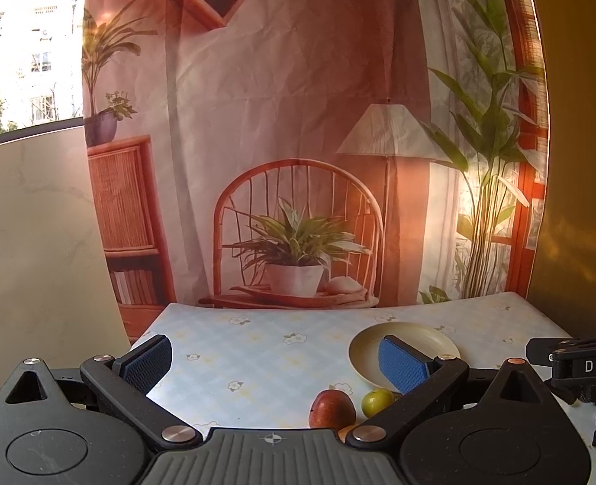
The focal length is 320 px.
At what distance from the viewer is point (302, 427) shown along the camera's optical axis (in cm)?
39.9

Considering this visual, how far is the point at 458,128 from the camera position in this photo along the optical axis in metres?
0.667

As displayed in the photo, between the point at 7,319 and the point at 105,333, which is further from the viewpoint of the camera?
the point at 105,333

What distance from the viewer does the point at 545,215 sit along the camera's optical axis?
0.709m

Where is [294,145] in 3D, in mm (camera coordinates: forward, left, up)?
(699, 7, 216)

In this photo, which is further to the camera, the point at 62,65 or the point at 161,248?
the point at 62,65

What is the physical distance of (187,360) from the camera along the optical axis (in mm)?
540

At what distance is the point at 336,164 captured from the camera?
2.324ft

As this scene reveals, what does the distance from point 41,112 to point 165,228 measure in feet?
3.415

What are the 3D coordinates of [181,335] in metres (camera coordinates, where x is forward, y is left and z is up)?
(0.620, 0.241, -0.192)

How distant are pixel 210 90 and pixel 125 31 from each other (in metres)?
0.312

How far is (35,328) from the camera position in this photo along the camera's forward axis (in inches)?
31.10

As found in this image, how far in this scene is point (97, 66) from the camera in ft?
2.104

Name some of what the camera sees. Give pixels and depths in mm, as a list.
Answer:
- table (262,350): 577 mm
- red apple (332,409): 365 mm

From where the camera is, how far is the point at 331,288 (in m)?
0.808

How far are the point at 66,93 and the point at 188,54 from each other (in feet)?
3.160

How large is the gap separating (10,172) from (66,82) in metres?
0.731

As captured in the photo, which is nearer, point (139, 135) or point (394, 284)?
point (139, 135)
